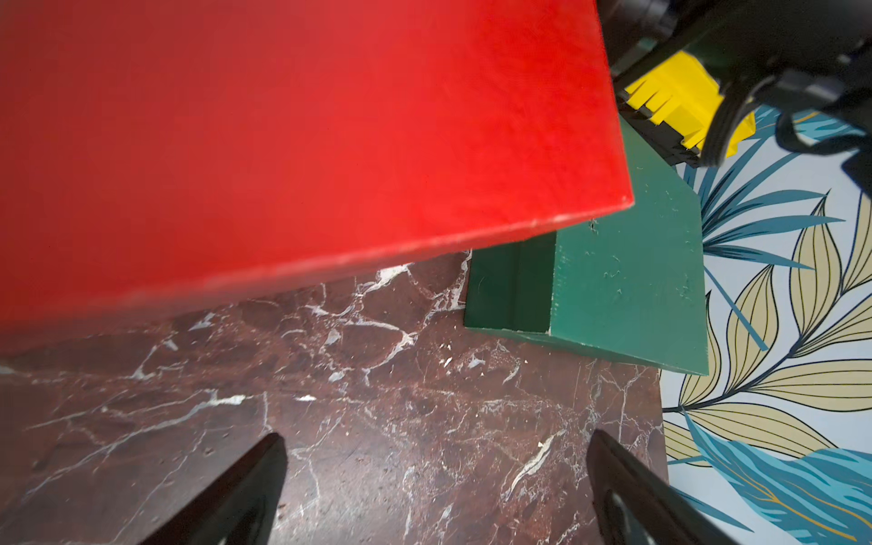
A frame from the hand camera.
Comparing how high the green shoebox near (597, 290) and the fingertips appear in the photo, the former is higher.
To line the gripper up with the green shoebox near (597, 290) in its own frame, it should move 15.4 cm right and 5.8 cm down.
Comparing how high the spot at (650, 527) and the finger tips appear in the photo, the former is lower.
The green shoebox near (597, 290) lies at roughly 28.9 cm from the camera.
